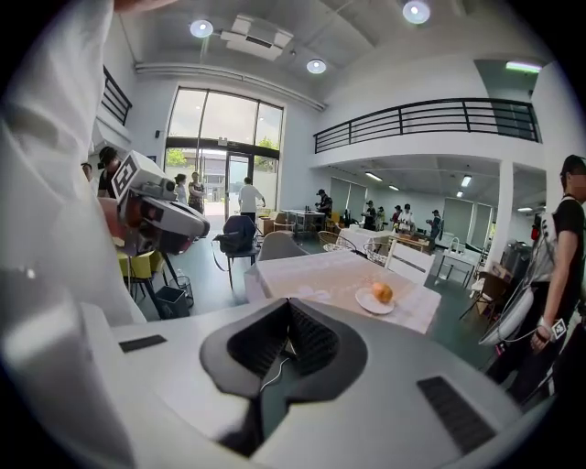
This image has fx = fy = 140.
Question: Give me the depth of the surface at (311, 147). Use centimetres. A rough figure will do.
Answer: 473 centimeters

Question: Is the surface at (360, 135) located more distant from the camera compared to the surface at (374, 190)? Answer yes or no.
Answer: no

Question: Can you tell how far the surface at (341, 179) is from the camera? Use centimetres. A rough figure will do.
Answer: 584 centimeters

